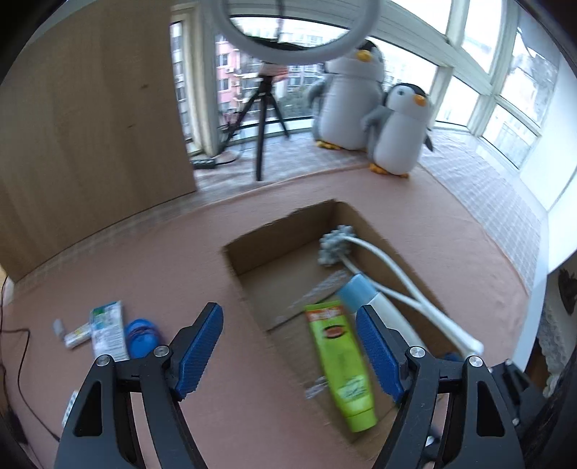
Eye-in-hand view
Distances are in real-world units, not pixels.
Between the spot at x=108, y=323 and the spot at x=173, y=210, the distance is 213 millimetres.
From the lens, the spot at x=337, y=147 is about 490 millimetres away.
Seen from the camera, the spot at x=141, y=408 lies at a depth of 161 millimetres.
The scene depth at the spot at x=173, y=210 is 339 millimetres.
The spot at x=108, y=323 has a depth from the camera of 202 millimetres.
